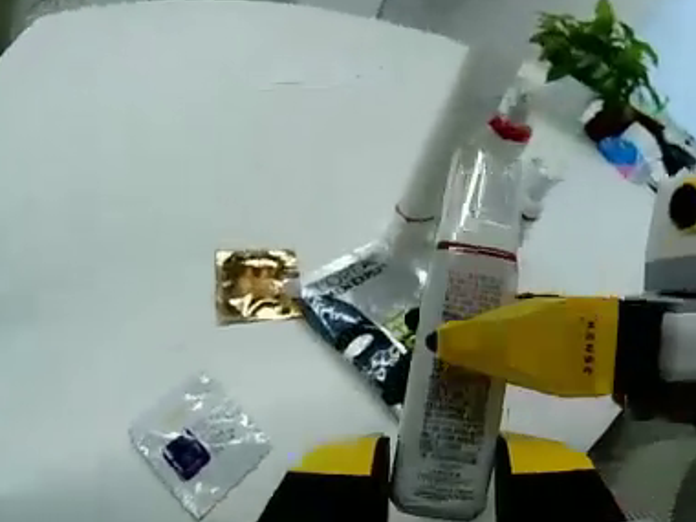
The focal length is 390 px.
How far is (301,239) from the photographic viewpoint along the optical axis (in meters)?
0.314

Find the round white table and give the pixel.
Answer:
(79, 169)

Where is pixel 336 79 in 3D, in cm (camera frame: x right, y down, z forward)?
(-2.9, -28.7, 57.2)

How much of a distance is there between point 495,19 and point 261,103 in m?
2.610

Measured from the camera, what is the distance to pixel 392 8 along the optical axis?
2962 millimetres

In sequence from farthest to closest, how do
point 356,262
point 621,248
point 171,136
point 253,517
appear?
point 621,248 → point 171,136 → point 356,262 → point 253,517

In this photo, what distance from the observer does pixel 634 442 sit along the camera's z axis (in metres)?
0.234

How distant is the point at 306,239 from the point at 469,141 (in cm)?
14.9

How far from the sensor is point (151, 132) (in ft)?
1.182

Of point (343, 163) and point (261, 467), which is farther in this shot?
point (343, 163)

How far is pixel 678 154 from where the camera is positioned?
985mm

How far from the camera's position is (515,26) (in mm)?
2139

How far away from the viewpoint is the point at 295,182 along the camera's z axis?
1.192 ft

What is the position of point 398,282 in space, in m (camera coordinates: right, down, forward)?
(0.039, 0.017, 0.302)

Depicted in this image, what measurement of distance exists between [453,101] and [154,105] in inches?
13.92

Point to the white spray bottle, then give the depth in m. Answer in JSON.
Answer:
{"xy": [449, 436], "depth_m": 0.099}

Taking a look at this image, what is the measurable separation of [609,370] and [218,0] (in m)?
1.093

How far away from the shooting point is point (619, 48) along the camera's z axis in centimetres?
71.5

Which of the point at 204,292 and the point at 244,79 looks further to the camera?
the point at 244,79
